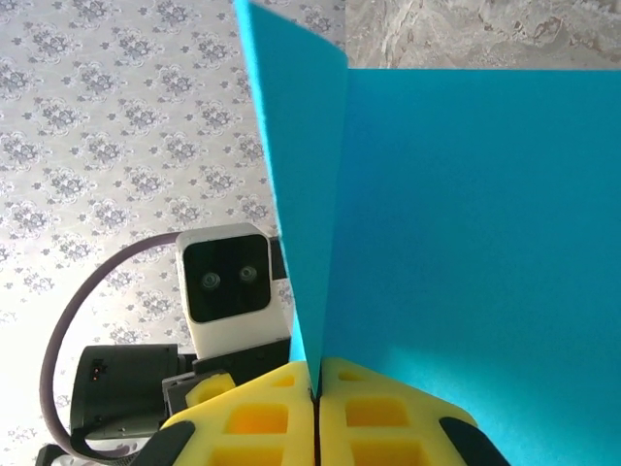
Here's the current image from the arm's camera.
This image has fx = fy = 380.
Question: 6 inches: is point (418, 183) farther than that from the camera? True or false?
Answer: False.

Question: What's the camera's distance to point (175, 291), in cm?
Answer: It's 68.5 centimeters away.

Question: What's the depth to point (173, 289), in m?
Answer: Close to 0.684 meters.

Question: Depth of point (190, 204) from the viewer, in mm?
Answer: 668 millimeters or so.

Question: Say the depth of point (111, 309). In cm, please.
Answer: It's roughly 66.3 centimeters from the lens.

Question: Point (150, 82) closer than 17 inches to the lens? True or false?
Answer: False.

